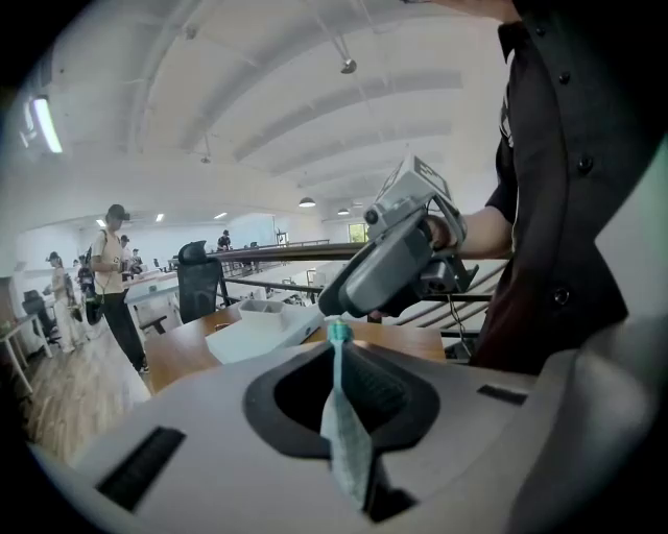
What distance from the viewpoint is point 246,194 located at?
4001mm

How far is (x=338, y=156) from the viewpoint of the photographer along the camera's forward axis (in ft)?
12.976

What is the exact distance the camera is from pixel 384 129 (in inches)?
113.49

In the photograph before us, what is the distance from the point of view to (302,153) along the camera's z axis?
380.1 centimetres

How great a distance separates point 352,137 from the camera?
3.226m

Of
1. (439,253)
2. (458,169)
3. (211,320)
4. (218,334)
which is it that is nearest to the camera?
(439,253)

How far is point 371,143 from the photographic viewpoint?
3370mm

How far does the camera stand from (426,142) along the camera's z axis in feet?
9.888

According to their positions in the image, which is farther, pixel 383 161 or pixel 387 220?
pixel 383 161

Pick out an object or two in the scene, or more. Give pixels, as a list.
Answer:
- pouch [344, 439]

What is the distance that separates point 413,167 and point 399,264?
0.103 metres

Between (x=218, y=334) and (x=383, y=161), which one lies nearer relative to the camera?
(x=218, y=334)

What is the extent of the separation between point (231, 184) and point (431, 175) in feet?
16.060

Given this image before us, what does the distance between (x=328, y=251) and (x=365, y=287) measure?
0.649m

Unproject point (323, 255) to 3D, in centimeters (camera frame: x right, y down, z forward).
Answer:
(-5.5, -3.5, 75.0)

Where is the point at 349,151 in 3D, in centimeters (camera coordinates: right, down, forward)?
(39.6, -298.7, 370.1)

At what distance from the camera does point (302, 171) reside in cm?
451.8

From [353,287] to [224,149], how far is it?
4830 millimetres
